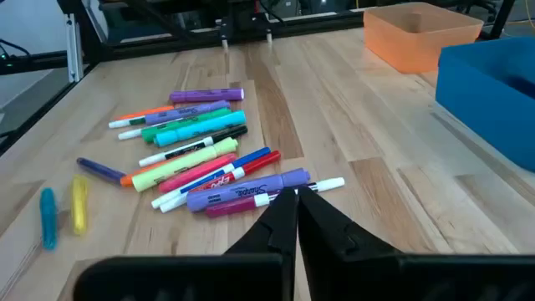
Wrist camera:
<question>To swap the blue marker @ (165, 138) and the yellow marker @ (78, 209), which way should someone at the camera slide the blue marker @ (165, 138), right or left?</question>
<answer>left</answer>
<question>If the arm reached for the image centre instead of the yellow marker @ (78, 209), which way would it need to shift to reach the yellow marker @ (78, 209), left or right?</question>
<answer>left</answer>
